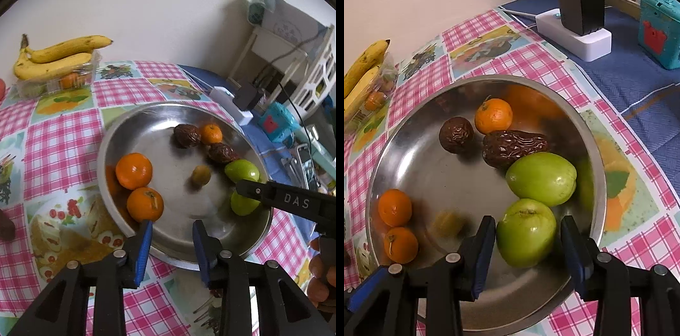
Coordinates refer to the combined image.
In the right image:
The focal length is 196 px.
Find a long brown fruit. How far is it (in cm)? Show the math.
Pixel: (513, 148)
Edge pixels: (482, 150), (549, 150)
Span in pixels = 549 - 482 = 67 px
Actual span ≈ 5.5 cm
Depth = focal length · actual span / span in pixels = 196 · 5.5 / 67 = 16.1 cm
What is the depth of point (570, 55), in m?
0.212
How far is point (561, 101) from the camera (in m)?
0.147
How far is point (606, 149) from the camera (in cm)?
15.8
